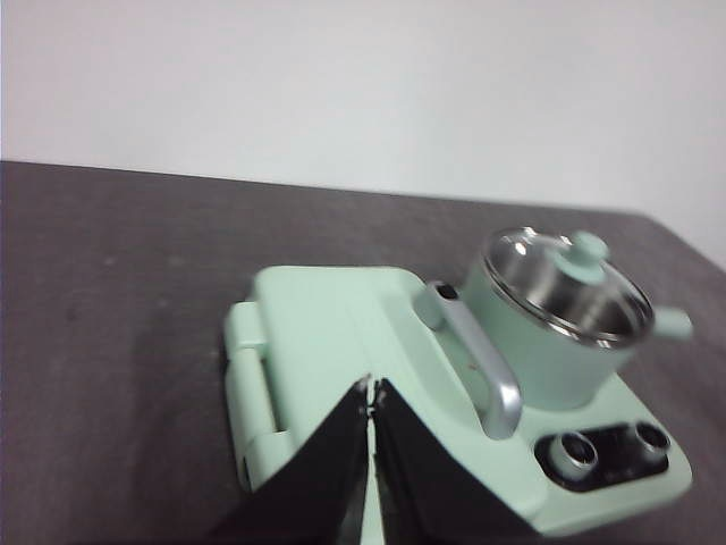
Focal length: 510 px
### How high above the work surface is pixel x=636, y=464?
Its height is 61mm.

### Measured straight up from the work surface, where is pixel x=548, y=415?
It's 58mm up.

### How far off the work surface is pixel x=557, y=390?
It's 86mm up.

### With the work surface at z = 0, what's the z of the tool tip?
I'd estimate 266mm.

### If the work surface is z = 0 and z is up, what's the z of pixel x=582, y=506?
It's 58mm up.

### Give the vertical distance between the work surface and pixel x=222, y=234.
Its height is 0mm.

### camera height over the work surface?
The camera is at 358mm.

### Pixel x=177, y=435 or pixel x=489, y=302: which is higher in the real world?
Pixel x=489, y=302 is higher.

